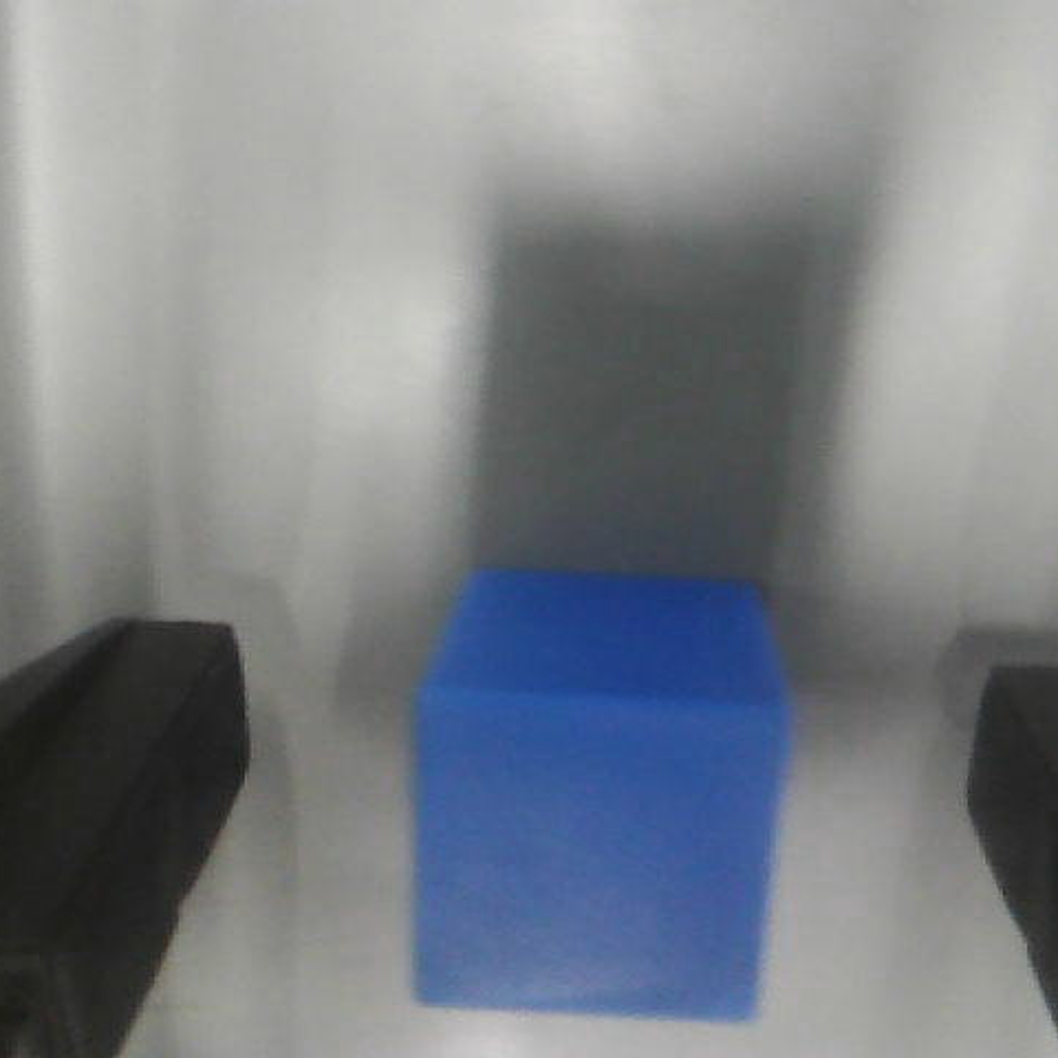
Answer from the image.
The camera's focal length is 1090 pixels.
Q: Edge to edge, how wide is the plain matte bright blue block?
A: Something like 33 mm.
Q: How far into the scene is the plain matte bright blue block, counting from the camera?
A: Roughly 99 mm.
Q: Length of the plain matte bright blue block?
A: 47 mm end to end.
